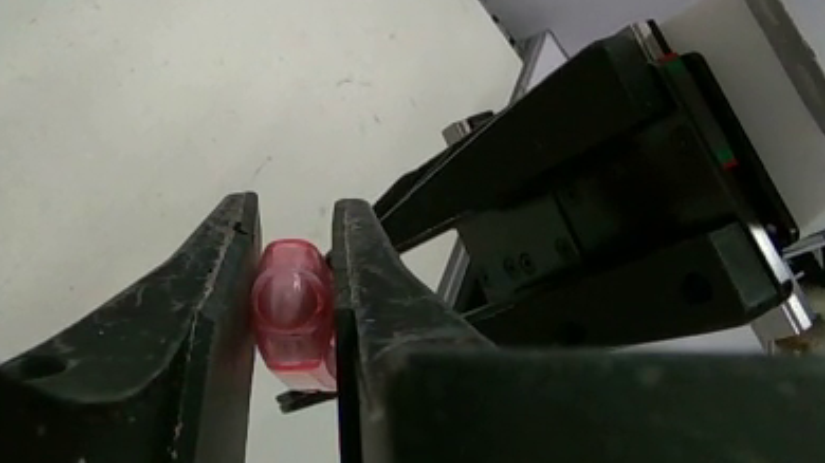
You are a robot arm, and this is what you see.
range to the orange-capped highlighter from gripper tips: 1.0 in
